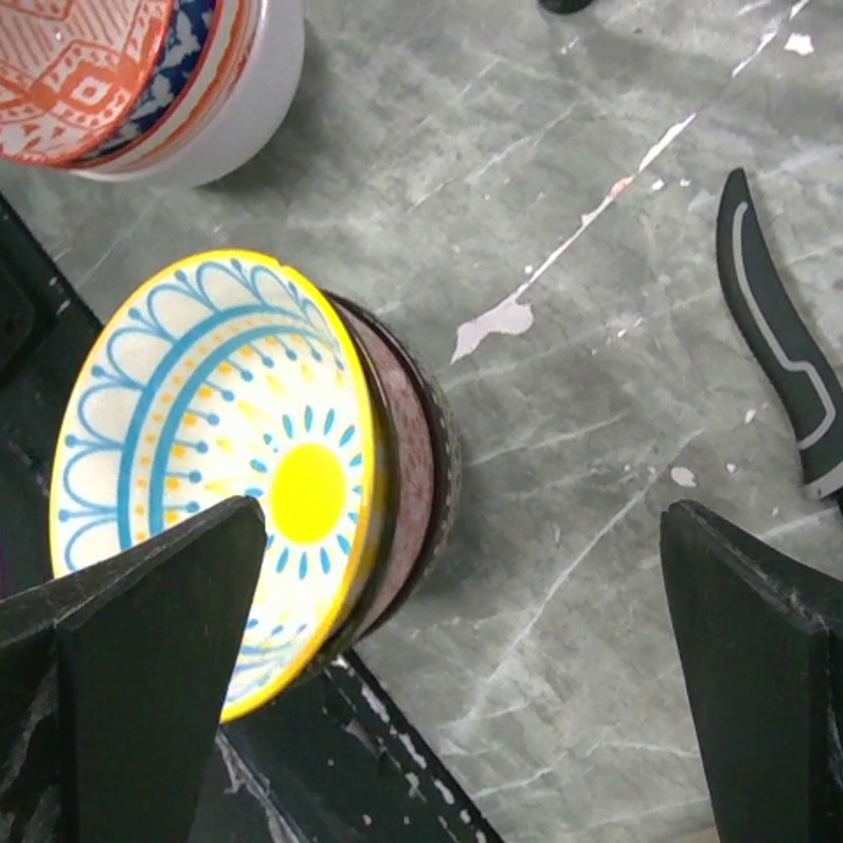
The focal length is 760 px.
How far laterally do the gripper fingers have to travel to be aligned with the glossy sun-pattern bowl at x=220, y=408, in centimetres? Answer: It comes to 8.1 cm left.
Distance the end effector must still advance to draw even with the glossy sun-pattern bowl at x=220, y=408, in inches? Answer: Approx. 3.0 in.
